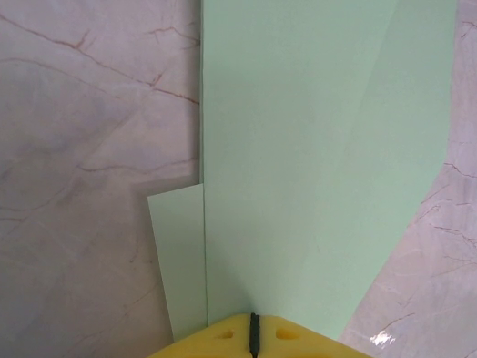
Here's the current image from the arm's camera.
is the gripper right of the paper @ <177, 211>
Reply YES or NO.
YES
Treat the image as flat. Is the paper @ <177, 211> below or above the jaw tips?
above
